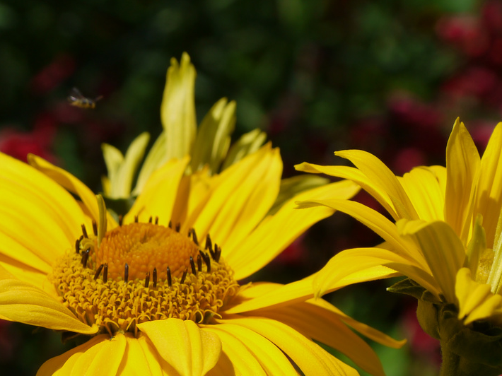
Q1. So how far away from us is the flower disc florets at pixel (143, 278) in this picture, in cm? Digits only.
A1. 18.0

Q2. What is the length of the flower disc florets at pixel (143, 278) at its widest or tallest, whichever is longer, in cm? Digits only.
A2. 2.6

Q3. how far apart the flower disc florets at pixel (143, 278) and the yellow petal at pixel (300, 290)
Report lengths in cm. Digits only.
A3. 2.4

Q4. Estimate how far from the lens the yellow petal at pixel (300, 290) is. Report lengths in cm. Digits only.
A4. 17.1

